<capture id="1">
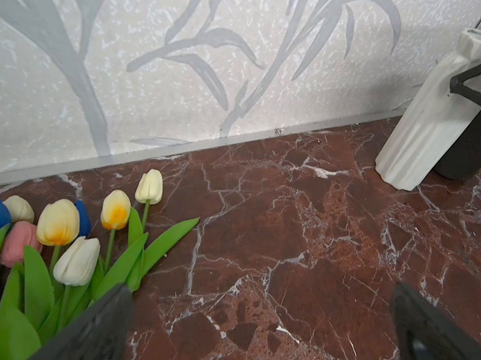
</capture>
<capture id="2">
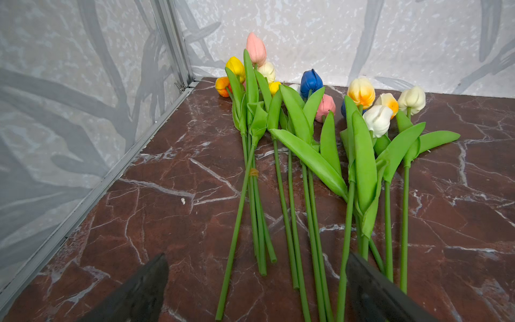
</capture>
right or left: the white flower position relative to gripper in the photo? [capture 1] left
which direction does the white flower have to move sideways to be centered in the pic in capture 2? left
